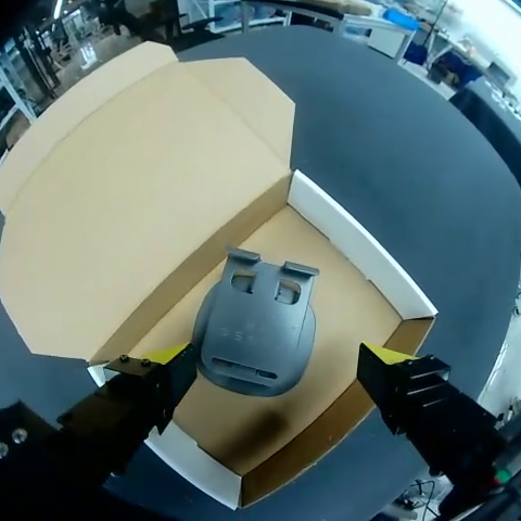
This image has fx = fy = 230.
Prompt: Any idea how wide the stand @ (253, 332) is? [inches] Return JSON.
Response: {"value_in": 3.4}

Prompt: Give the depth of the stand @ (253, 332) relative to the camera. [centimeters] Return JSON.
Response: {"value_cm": 14.6}

